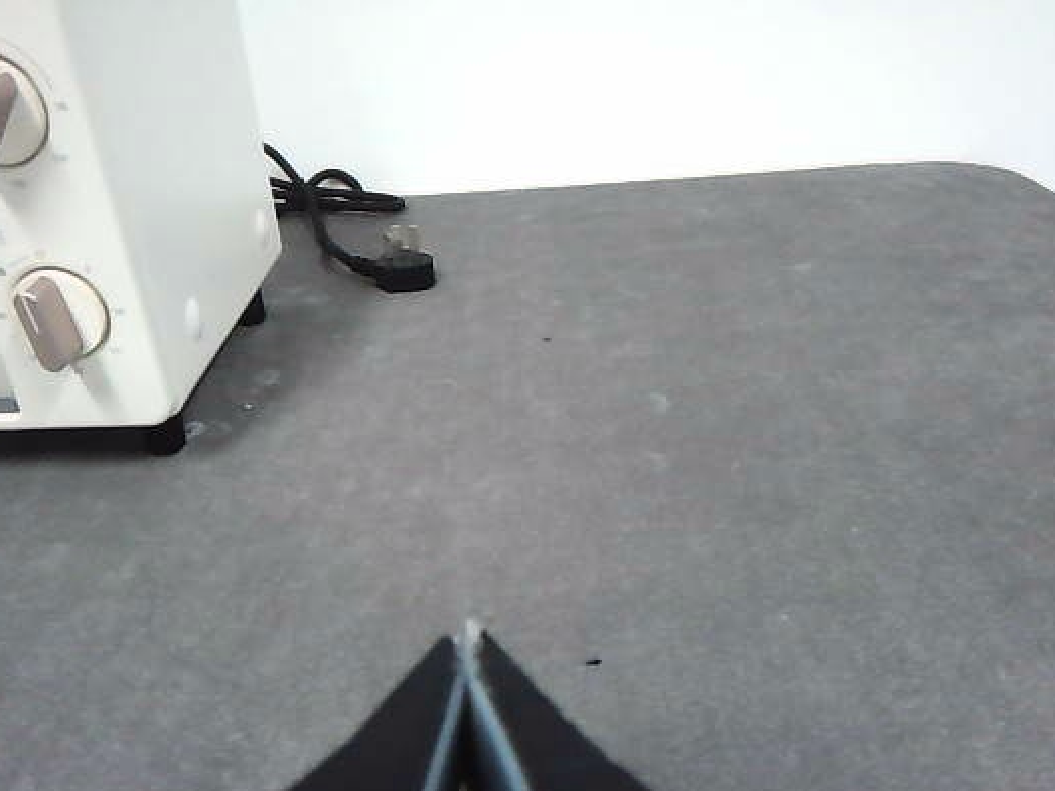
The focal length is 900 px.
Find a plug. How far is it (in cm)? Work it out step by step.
Position in the image: (405, 270)
Opposite edges: (379, 258), (431, 258)
Size in the image = 431 - 379 = 52 px
True size ≈ 3.3 cm
Distance from the camera = focal length · true size / size in the image = 900 · 3.3 / 52 = 57.1 cm
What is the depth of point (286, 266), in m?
0.606
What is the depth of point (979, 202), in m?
0.632
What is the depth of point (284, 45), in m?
0.664
